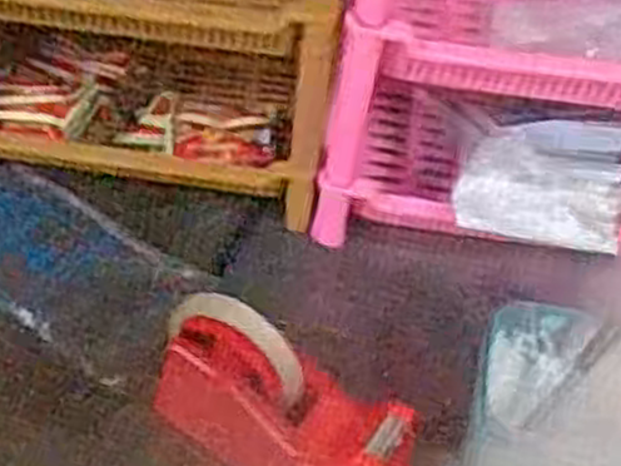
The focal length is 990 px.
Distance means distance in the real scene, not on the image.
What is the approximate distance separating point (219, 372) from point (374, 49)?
0.221 metres

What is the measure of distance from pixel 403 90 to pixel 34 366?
14.87 inches

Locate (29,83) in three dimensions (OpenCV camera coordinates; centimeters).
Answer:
(-21.6, -11.5, 74.2)

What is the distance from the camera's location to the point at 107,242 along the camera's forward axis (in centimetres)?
73.8

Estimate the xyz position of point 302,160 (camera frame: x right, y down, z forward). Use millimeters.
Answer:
(-6, -52, 712)

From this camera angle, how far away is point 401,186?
0.798 m

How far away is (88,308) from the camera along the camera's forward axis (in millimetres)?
695

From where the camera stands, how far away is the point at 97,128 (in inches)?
30.13

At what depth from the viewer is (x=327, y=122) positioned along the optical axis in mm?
681

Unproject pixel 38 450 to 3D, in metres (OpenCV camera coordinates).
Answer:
(-0.172, 0.138, 0.609)

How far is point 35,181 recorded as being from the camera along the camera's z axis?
0.768 metres

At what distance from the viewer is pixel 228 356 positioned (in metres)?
0.584

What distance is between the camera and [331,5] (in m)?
0.602

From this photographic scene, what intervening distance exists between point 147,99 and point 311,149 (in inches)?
6.44

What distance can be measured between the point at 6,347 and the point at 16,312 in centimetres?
3.2

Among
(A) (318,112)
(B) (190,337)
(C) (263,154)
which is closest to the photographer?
(B) (190,337)

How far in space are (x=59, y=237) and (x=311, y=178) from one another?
195mm

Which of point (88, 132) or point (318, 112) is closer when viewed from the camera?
point (318, 112)

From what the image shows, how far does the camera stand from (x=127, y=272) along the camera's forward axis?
2.365ft

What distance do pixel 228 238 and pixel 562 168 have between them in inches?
9.63

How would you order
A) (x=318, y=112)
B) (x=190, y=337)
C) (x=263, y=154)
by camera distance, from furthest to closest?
(x=263, y=154)
(x=318, y=112)
(x=190, y=337)

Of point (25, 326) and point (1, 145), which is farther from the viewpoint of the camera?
point (1, 145)

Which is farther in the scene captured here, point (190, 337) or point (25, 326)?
point (25, 326)
